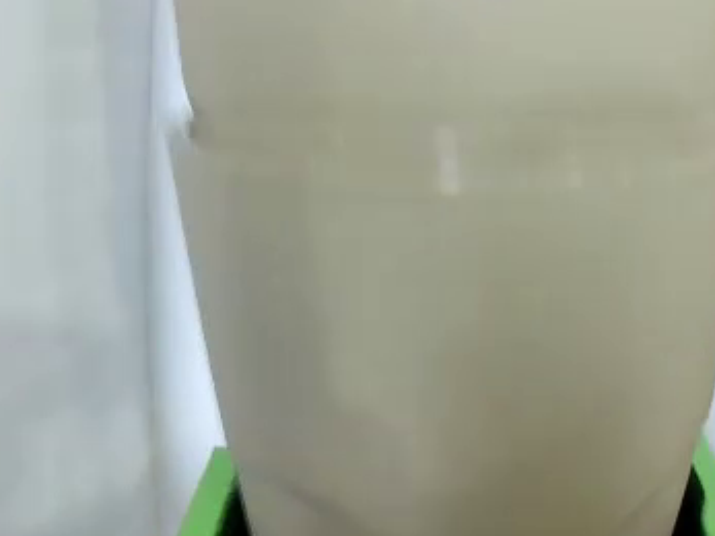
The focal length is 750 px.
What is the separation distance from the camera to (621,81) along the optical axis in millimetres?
63

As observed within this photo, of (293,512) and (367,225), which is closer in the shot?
(367,225)

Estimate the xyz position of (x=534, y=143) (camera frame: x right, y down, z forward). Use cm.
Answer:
(1.6, -1.1, 6.4)

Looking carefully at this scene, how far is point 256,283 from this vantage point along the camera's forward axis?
0.256 ft

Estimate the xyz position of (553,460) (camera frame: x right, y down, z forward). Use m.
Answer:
(0.021, 0.021, 0.078)

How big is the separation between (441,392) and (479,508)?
17 mm

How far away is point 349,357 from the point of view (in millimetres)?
76

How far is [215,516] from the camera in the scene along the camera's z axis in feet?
0.380

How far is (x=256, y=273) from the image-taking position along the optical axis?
3.05 inches

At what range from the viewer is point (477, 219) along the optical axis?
66 mm

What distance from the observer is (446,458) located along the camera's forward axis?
7.8 cm

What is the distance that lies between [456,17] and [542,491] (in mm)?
52

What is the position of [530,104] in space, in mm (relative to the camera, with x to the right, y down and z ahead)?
(15, -14, 63)

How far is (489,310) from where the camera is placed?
0.070 meters

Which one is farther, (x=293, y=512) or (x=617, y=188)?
(x=293, y=512)

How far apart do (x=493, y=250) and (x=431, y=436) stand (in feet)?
0.072

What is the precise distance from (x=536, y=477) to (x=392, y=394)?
0.063ft

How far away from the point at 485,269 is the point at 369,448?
0.025 meters

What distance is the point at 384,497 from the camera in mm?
83
